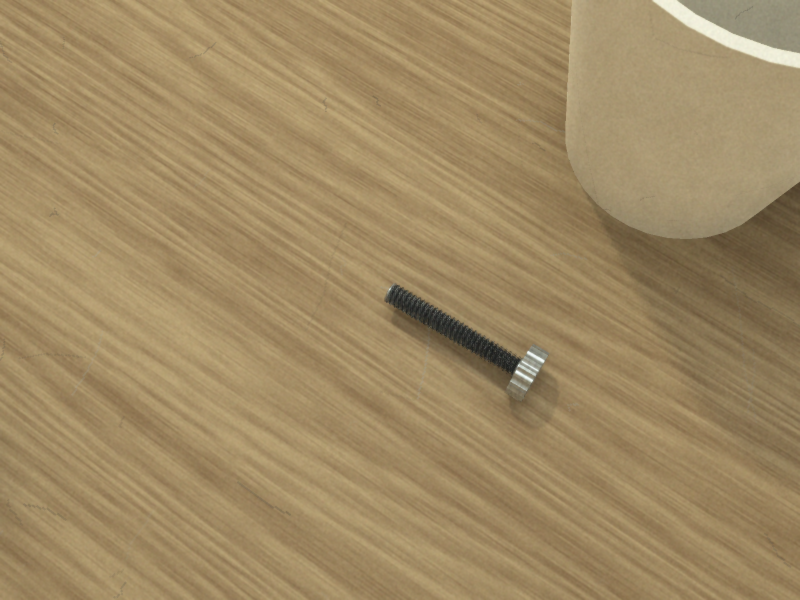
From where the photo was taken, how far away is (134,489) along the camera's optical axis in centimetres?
23.0

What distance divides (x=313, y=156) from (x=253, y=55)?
39 mm

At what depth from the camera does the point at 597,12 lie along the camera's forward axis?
0.611 feet

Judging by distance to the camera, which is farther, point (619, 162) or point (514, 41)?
point (514, 41)

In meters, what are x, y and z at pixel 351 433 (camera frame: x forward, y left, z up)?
(0.235, 0.012, -0.034)

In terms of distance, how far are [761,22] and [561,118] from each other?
2.31 inches

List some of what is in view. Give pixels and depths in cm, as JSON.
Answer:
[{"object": "bolt", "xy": [472, 340], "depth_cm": 23.4}]

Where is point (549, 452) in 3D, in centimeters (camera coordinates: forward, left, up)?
(23.3, -3.8, -3.9)

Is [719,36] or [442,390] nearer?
[719,36]

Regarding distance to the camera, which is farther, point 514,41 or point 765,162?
point 514,41

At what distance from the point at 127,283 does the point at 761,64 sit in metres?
0.167

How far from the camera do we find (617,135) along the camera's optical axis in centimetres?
21.5

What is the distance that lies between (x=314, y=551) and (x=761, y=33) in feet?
0.599

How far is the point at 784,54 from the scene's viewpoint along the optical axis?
15.9 cm

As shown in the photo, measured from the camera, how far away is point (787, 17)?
0.802 ft

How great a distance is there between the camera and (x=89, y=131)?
26.6 cm

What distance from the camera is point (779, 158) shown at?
0.642 feet

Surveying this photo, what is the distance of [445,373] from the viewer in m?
0.240
